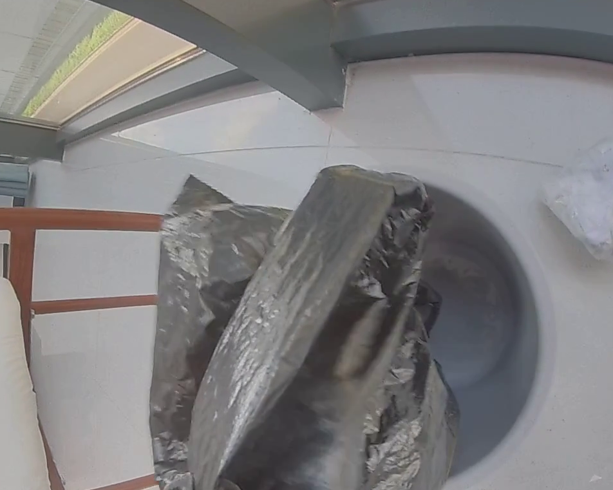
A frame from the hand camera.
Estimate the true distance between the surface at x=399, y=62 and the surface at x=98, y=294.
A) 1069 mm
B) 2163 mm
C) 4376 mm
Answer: A
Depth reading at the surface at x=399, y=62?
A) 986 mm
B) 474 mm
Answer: B
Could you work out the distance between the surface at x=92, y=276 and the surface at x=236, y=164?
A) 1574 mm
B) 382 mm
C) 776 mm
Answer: C
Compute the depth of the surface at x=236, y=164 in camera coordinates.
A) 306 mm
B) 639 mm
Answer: B
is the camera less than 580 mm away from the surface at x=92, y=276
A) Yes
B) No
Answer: B
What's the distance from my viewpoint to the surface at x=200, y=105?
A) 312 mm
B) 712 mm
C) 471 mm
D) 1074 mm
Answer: B
